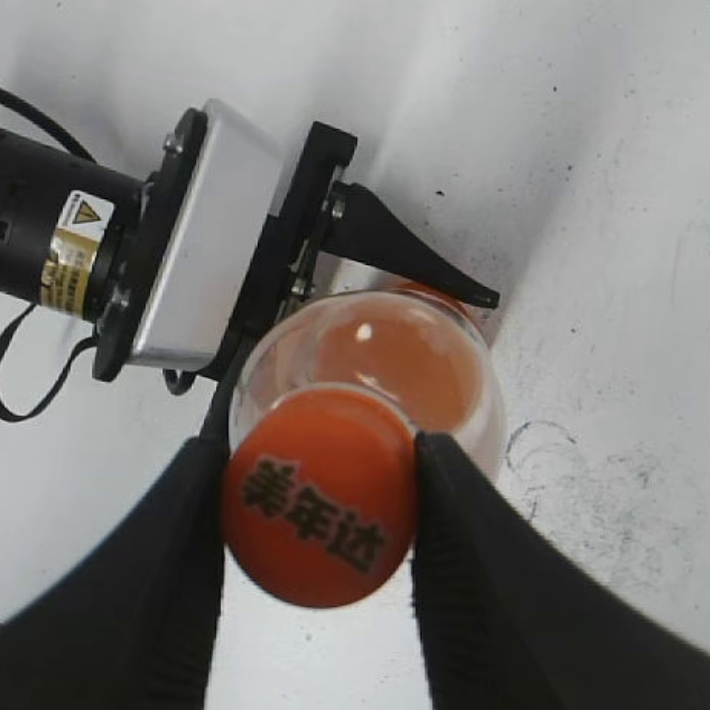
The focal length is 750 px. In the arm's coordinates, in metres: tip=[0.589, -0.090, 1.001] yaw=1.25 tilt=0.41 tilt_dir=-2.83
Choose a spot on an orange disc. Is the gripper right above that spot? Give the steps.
Orange disc: at (319, 491)
Spot straight below the gripper: (320, 498)
Gap right in the image ~ 0.003 m
Gap up in the image ~ 0.005 m
Image right, in the arm's axes = (cos(yaw), sin(yaw)) = (cos(1.25), sin(1.25)) = (0.315, 0.949)
Image up, in the arm's axes = (-sin(yaw), cos(yaw)) = (-0.949, 0.315)
Move = gap right * image right + gap up * image up = 0.003 * (0.315, 0.949) + 0.005 * (-0.949, 0.315) = (-0.004, 0.004) m
Goal = tip + move = (0.589, -0.090) + (-0.004, 0.004) = (0.585, -0.086) m
Distance to move = sqrt((-0.004)**2 + 0.004**2) = 0.006 m
Lined up (within 0.02 m)? 0.006 < 0.02, so yes
